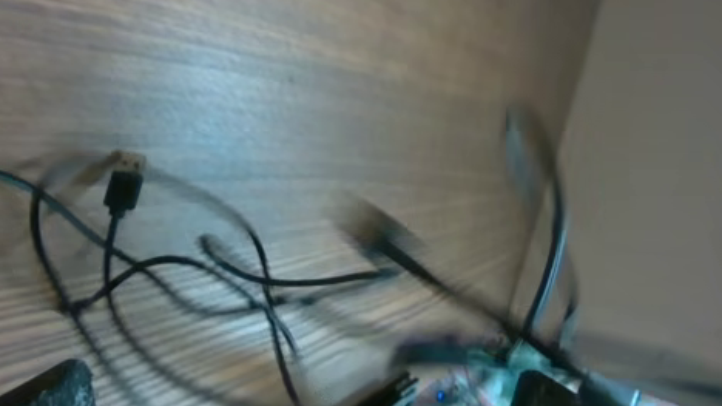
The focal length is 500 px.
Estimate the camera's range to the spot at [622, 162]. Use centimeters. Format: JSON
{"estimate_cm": 83.4}
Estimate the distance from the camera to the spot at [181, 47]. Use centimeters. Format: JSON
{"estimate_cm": 25.2}
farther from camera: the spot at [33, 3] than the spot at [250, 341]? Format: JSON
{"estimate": false}
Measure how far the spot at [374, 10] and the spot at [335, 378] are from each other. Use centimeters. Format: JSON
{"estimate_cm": 33.9}
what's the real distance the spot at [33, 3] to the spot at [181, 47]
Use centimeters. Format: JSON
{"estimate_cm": 7.3}
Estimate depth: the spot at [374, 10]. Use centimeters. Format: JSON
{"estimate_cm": 37.4}
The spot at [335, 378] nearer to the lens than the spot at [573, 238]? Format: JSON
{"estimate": true}
